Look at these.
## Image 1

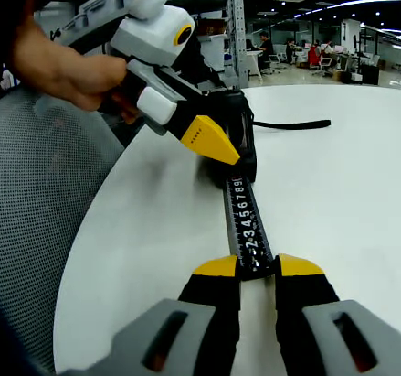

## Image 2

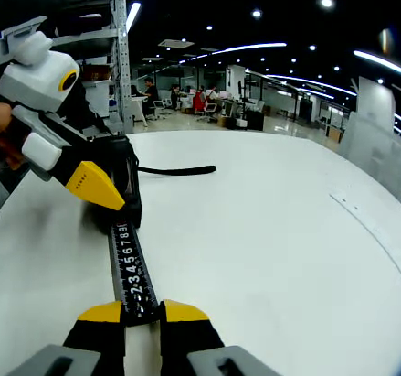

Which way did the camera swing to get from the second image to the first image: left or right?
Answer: left
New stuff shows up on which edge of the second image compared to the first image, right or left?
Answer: right
